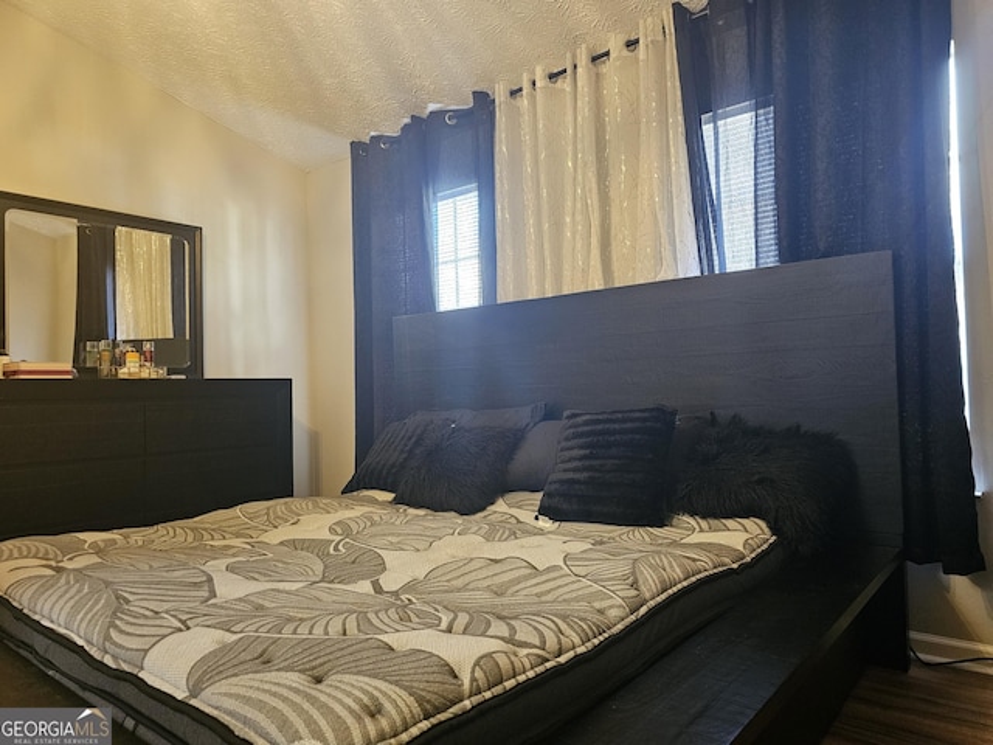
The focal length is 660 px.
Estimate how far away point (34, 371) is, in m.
2.646
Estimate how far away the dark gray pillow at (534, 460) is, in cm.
218.4
